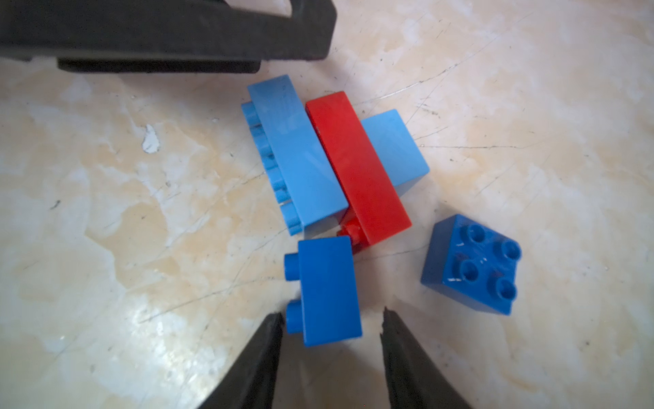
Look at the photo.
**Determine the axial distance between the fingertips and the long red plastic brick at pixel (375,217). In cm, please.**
1.4 cm

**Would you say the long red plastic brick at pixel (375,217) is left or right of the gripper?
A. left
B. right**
B

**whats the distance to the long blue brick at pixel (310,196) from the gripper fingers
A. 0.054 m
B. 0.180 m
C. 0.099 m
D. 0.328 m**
A

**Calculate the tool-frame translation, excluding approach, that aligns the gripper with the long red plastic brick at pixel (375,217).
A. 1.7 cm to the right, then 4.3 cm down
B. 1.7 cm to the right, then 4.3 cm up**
B

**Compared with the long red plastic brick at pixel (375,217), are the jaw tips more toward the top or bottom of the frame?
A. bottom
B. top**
A

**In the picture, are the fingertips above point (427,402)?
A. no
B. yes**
B

